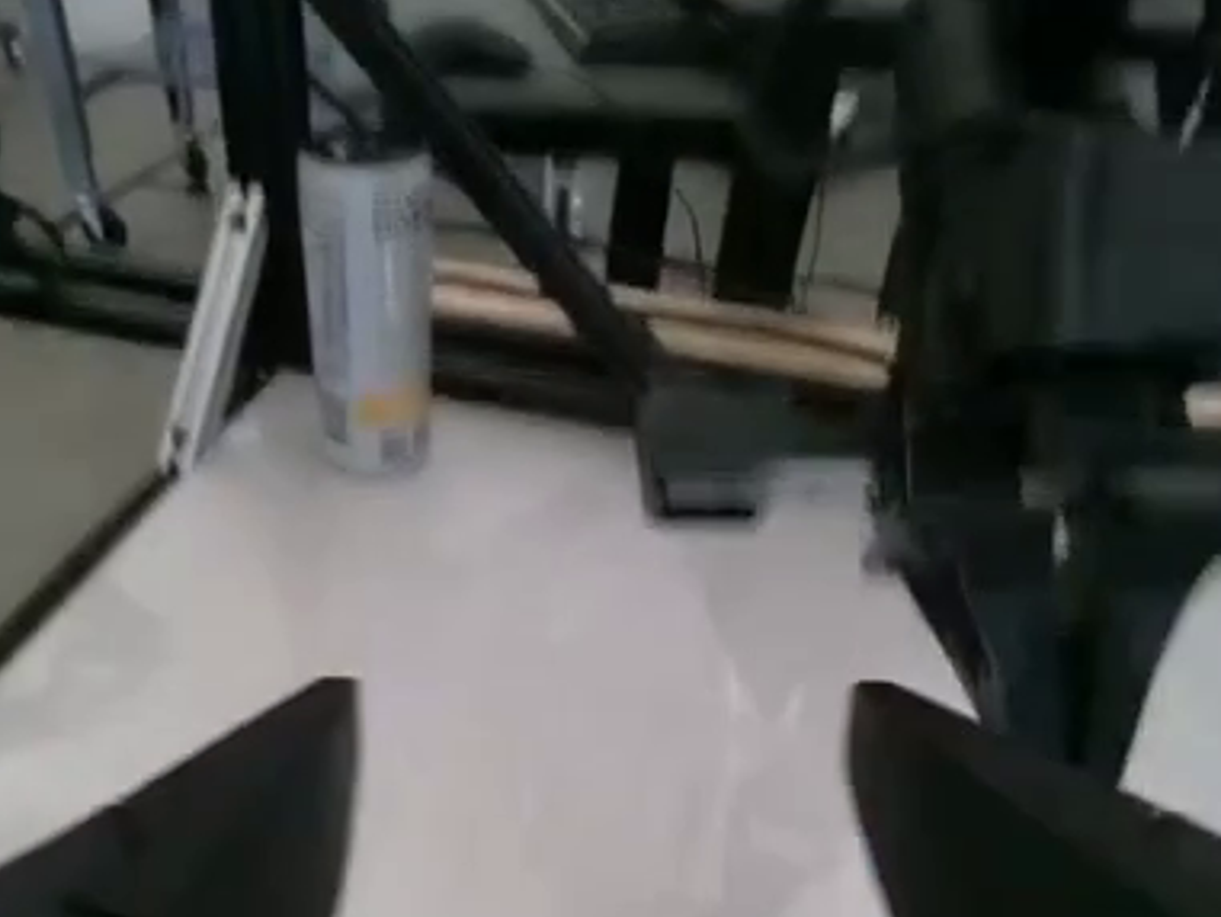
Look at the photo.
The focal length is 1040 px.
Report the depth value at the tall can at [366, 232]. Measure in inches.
Roughly 18.0 in.
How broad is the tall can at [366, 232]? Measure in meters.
Roughly 0.057 m.
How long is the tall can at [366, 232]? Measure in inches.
Roughly 6.1 in.
